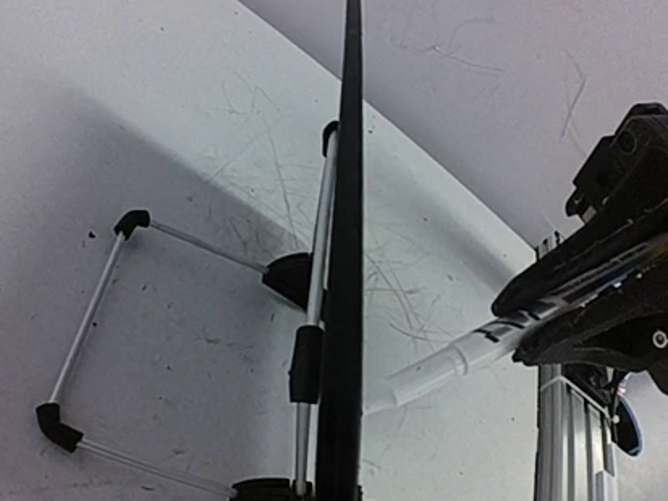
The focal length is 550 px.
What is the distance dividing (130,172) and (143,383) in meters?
0.162

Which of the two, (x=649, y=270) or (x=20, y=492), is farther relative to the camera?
(x=20, y=492)

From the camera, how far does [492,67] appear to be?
666 mm

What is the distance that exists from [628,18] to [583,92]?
11.7 cm

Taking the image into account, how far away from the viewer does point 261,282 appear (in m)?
0.376

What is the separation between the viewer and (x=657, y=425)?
616 millimetres

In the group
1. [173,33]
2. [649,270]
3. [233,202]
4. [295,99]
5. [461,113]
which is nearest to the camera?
[649,270]

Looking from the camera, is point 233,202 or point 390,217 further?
point 390,217

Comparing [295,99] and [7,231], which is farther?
[295,99]

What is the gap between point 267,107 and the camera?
54.2 centimetres

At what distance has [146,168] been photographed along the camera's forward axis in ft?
1.241

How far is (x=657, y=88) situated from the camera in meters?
0.607

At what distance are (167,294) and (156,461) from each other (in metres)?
0.106

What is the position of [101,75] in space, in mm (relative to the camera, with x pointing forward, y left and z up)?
(415, 194, 145)

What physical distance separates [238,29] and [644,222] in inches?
23.21

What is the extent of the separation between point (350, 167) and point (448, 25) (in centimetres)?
62.9

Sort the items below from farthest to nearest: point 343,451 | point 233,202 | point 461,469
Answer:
point 233,202 → point 461,469 → point 343,451

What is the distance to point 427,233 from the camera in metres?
0.571

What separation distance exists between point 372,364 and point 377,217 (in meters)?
0.183

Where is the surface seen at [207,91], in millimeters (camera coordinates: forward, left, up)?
(498, 120, 150)

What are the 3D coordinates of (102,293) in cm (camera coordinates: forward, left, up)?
(29.2, 13.1, -2.4)

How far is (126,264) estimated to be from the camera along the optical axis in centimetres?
31.6

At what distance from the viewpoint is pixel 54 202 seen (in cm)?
30.9
